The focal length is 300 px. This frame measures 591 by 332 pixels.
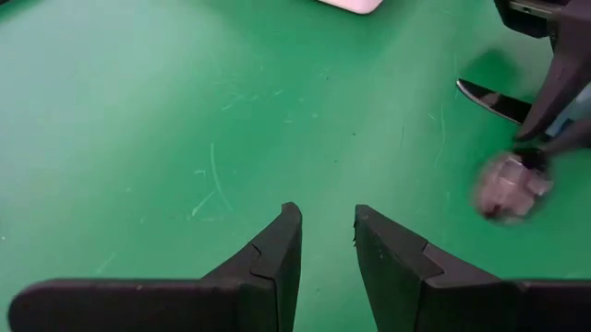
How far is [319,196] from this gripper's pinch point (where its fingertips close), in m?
0.085

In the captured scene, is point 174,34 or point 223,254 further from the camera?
point 174,34

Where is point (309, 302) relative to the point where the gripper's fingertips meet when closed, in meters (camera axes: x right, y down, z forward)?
(-0.004, 0.053, 0.054)

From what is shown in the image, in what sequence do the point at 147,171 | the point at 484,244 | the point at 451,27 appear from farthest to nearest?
the point at 451,27
the point at 147,171
the point at 484,244

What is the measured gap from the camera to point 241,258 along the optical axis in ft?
0.217

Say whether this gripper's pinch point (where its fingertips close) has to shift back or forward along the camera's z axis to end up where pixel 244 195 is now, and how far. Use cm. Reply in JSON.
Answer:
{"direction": "forward", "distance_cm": 8.8}

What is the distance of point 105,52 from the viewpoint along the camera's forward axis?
27.9 centimetres

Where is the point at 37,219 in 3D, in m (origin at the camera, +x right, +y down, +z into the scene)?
(-0.173, 0.033, 0.196)

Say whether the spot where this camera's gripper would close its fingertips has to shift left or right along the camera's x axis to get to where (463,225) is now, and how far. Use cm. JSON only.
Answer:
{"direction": "right", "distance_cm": 9.0}

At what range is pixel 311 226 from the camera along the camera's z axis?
0.185 meters

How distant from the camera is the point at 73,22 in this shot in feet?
1.001

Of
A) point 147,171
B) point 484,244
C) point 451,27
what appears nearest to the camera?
point 484,244

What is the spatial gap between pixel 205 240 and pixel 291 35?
0.652ft

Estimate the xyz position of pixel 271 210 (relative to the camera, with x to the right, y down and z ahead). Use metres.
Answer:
(-0.017, 0.026, 0.191)

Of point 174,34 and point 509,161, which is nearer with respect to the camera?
point 509,161

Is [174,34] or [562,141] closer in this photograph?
[562,141]

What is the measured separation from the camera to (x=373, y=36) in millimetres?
271

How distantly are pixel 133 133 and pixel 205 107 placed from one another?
58mm

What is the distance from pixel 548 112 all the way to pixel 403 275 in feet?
0.641

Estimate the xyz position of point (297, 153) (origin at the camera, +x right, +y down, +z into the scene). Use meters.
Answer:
(0.000, -0.011, 0.212)

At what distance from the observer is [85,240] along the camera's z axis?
18.7 cm

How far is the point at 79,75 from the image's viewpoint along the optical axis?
265 millimetres

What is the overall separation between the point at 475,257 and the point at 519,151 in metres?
0.084

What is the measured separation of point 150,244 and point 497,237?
0.210 metres

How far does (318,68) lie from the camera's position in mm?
253

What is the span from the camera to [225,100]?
241 mm

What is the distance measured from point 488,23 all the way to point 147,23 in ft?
1.081
